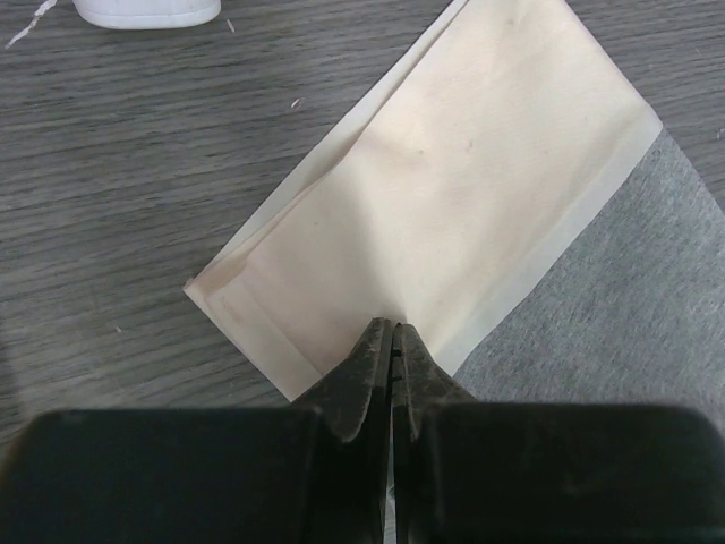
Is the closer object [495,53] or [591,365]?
[495,53]

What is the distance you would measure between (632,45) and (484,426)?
175 mm

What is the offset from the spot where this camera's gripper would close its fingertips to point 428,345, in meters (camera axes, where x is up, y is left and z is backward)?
(-0.004, -0.013, -0.005)

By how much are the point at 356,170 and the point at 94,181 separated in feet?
0.22

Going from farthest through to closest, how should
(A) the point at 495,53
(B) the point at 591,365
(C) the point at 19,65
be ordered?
1. (B) the point at 591,365
2. (A) the point at 495,53
3. (C) the point at 19,65

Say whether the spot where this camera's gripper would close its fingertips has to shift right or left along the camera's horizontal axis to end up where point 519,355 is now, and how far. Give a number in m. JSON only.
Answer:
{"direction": "right", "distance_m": 0.045}

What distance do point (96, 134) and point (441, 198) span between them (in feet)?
0.31

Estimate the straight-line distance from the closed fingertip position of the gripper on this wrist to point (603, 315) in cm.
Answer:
8.0

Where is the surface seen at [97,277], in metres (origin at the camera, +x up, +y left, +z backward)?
(-0.001, 0.069, -0.132)

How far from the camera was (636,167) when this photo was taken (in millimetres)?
163

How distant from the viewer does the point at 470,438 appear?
1.28 inches

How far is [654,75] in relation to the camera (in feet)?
0.53

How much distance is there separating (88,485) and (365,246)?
0.380 feet

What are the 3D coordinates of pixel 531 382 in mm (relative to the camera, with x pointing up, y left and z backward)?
(-38, -59, -165)

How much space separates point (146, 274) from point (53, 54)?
5.7 centimetres

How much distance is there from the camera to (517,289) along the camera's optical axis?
0.16 metres

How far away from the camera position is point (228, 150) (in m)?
0.14

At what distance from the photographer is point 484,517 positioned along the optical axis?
2.9cm

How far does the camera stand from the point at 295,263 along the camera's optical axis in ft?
0.47

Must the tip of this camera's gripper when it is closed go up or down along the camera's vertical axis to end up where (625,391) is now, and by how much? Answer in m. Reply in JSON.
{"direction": "down", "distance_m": 0.026}

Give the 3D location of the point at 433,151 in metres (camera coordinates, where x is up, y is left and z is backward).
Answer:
(0.036, -0.022, -0.146)

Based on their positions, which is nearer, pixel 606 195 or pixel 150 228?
pixel 150 228

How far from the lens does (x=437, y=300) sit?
153 millimetres

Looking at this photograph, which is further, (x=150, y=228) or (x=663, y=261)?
(x=663, y=261)

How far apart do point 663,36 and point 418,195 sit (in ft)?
0.35

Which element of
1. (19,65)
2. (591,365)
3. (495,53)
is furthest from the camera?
(591,365)

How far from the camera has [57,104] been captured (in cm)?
12.4
